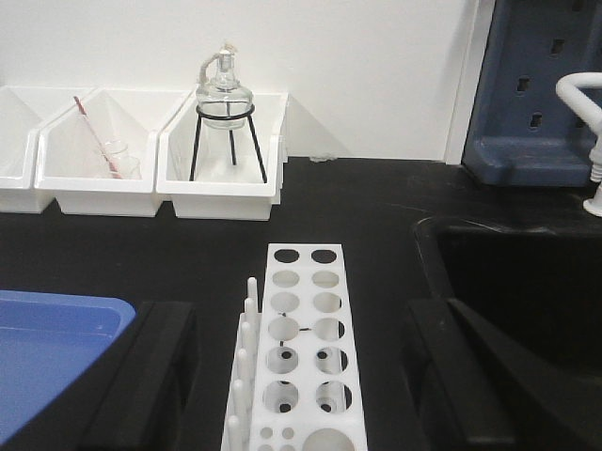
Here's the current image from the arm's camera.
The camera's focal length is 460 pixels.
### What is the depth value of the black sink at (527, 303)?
I'd say 26.9 inches.

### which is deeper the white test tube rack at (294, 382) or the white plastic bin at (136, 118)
My answer is the white plastic bin.

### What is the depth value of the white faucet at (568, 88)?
21.4 inches.

